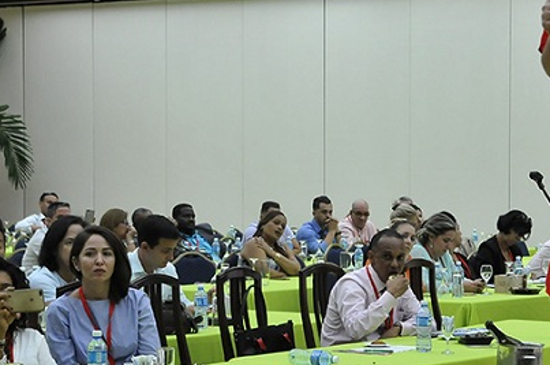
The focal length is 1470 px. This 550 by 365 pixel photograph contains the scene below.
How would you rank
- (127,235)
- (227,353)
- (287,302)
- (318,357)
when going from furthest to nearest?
(127,235) → (287,302) → (227,353) → (318,357)

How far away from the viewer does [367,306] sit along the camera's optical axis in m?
6.19

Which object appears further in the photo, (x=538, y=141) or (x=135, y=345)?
(x=538, y=141)

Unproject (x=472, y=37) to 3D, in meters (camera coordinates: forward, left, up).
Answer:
(15.35, -2.07, 1.52)

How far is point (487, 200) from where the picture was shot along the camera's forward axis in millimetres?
15272

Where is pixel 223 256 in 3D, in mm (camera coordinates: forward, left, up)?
(12681, 443, -632)

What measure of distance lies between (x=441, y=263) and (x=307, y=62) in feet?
26.1

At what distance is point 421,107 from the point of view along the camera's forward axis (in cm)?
1567

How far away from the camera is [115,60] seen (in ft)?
58.2

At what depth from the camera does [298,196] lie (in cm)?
1645

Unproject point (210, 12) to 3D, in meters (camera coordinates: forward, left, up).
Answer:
(16.97, 0.73, 1.94)

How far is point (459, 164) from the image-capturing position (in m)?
15.5

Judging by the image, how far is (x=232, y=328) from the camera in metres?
6.42

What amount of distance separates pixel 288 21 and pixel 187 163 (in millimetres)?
2123

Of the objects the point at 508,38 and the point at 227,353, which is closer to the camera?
the point at 227,353

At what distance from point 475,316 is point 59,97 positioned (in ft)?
37.6

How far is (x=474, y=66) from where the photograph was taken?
15.4m

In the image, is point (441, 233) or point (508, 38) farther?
point (508, 38)

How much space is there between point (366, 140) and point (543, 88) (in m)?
2.09

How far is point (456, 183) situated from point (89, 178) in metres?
4.83

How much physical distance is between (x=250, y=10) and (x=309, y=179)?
205cm

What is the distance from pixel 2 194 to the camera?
1844cm

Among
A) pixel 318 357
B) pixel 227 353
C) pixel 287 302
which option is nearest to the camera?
pixel 318 357
